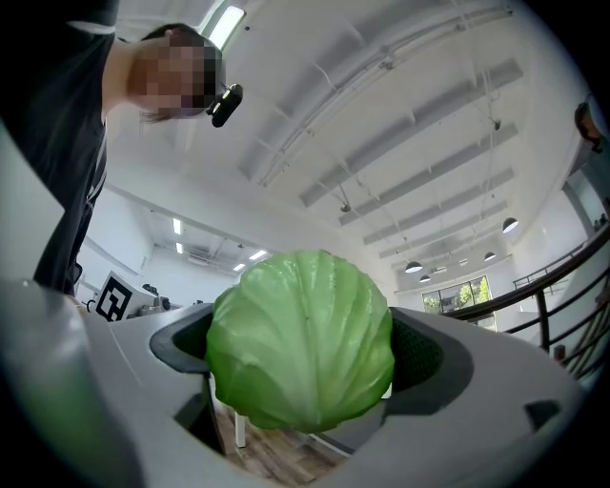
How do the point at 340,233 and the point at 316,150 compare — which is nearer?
the point at 316,150

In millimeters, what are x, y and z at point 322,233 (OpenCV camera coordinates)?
(531, -184, 3896)

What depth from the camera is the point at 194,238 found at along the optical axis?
5130 mm

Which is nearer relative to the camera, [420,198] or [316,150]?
[316,150]

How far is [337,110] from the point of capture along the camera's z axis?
1575 mm

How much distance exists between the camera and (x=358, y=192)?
3415 mm

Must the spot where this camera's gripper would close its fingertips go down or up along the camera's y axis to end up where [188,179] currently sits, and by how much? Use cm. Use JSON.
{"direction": "up", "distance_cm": 104.7}

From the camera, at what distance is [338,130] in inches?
80.46

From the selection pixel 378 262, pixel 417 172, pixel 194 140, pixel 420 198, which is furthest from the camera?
pixel 378 262

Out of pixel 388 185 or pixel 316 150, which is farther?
pixel 388 185

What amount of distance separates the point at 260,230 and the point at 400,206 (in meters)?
3.933

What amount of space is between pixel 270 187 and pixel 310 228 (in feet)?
4.510

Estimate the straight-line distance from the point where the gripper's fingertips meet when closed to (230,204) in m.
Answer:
2.649

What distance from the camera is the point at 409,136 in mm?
1803

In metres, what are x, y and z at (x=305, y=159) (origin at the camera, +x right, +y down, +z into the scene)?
(0.044, -1.556, 2.577)

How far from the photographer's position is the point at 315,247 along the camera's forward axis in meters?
3.505

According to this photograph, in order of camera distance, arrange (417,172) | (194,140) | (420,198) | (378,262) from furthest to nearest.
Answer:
(378,262), (420,198), (417,172), (194,140)

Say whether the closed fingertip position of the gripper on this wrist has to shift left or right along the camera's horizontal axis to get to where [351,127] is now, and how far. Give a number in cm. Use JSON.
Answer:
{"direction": "right", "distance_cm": 81.3}

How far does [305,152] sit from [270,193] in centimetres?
113.3

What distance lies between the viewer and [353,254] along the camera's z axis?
4658 mm

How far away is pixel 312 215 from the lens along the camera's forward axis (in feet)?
12.429

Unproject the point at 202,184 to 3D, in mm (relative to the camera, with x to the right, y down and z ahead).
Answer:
(-1712, -942, 2065)

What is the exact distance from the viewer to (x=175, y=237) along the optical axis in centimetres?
494.7

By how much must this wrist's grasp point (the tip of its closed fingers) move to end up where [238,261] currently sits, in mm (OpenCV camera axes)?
(-3297, 1072, 6854)

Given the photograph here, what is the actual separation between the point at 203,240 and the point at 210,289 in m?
2.516

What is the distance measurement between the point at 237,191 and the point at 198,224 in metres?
0.961

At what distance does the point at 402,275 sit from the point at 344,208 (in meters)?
6.730
